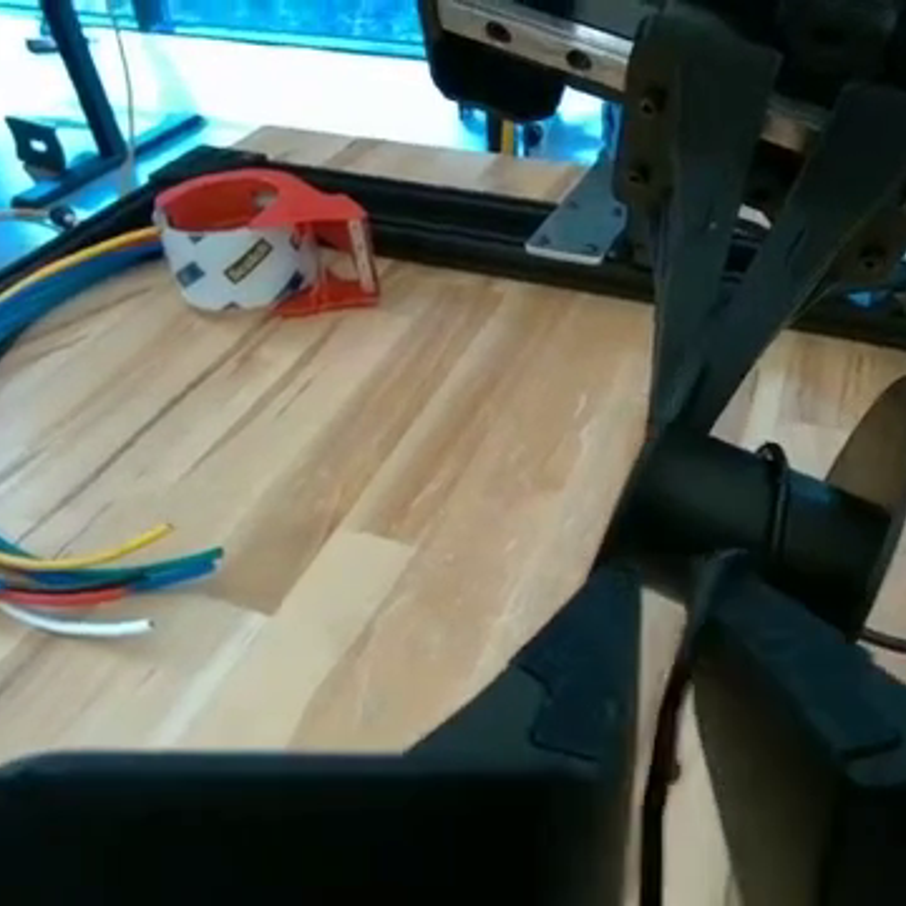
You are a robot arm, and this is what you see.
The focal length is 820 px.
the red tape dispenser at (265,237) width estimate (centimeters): 12.1
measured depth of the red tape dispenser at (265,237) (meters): 0.476
